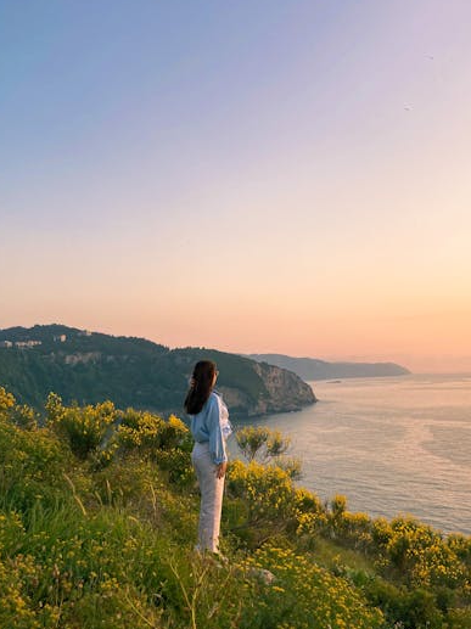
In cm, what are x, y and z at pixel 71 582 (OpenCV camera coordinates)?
(-88, 144, 281)

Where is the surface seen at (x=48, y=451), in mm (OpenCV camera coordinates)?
(-1989, 1466, 5525)

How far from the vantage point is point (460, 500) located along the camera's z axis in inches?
1856

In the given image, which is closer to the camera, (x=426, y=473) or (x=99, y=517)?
(x=99, y=517)

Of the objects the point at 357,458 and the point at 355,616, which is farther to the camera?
the point at 357,458

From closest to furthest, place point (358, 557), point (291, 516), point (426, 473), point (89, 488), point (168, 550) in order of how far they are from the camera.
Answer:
point (168, 550) → point (89, 488) → point (291, 516) → point (358, 557) → point (426, 473)

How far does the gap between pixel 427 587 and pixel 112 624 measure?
43.8 ft

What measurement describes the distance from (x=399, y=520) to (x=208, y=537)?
20552 millimetres

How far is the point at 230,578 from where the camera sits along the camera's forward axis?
10.3 ft

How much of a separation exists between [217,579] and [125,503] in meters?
3.21

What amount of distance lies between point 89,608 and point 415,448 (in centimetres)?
7859

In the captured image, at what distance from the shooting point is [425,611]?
8728mm

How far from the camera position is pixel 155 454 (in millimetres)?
13296

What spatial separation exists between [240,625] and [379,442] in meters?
80.7

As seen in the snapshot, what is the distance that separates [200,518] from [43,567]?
351cm

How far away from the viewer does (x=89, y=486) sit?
5419mm

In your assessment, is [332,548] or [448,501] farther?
[448,501]

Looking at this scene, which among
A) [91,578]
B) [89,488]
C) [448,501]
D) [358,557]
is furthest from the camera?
[448,501]

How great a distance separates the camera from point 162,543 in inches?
144

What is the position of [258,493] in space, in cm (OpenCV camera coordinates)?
(70, 530, 1520)

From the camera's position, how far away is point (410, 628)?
8.49 m

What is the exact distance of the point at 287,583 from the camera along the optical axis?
122 inches

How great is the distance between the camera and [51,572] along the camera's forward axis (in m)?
2.88
